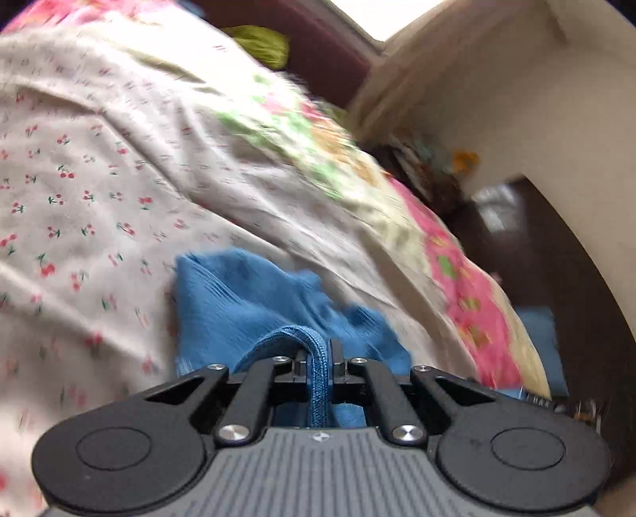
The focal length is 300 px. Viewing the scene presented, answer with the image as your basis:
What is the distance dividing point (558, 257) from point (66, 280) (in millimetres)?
1472

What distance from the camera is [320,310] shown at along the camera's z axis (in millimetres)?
335

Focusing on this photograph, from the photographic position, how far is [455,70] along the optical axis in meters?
1.61

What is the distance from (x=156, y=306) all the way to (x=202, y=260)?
0.06 metres

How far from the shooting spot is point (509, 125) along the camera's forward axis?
144.8cm

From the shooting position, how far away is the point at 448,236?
1.08 metres

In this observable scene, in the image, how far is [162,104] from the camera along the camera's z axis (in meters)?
0.31

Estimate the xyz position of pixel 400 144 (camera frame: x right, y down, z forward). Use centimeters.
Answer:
(51.5, -86.3, 176.1)

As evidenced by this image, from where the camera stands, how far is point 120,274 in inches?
7.45

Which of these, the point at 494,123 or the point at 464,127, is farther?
the point at 464,127

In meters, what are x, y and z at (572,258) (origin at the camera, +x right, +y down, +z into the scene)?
(1.086, -0.079, 0.937)

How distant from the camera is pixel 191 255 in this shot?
0.814 ft

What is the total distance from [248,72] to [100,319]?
2.618 ft

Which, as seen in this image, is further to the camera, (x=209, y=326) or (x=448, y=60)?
(x=448, y=60)

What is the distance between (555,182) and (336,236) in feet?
4.64

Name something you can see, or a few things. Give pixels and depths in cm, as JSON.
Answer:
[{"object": "white cherry-print sheet", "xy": [79, 191], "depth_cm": 17.3}, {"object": "yellow-green cloth", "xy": [262, 43], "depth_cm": 126.9}, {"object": "small blue garment", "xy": [254, 302], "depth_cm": 27.5}]

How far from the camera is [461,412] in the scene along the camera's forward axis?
0.07 meters
